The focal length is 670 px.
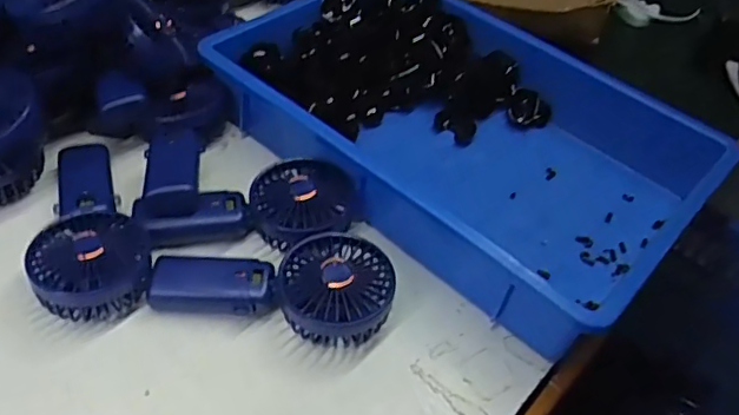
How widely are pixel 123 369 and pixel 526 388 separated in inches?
11.62

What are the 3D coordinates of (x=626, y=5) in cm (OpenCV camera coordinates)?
(37.7, -29.8, 99.7)

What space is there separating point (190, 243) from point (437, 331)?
0.712ft

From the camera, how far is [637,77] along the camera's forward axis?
103.8cm

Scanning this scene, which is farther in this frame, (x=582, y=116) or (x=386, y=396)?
(x=582, y=116)

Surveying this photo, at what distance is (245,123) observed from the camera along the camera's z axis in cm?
64.1

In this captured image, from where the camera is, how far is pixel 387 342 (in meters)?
0.515

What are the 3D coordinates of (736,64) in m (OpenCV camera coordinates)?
(0.472, -0.185, 0.886)

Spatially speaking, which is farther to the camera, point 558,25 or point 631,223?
point 558,25

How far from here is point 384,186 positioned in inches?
21.72

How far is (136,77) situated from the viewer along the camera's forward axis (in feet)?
1.896

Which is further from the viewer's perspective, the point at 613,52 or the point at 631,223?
the point at 613,52

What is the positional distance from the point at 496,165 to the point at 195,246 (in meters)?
0.310

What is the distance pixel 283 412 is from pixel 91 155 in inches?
11.52

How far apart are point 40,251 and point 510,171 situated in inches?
17.20

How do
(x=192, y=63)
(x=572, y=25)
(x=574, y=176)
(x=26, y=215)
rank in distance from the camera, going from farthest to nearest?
(x=572, y=25), (x=574, y=176), (x=192, y=63), (x=26, y=215)

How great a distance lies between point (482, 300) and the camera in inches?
21.28

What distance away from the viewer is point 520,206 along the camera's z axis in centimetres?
64.4

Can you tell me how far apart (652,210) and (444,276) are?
0.239m

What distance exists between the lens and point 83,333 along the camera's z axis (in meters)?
0.491

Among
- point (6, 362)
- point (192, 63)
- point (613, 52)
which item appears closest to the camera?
point (6, 362)

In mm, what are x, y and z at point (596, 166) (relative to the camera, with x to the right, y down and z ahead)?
(233, -42, 701)

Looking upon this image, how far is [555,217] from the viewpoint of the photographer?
0.640 metres
